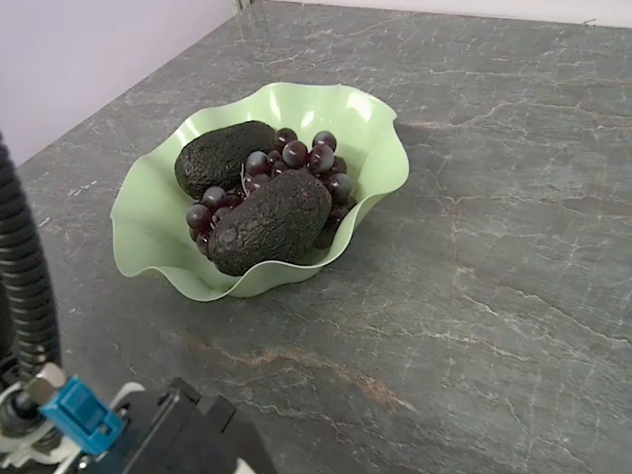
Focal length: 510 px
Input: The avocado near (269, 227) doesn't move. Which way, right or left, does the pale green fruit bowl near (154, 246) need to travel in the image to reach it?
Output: right
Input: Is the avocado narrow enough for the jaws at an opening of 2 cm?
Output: nope
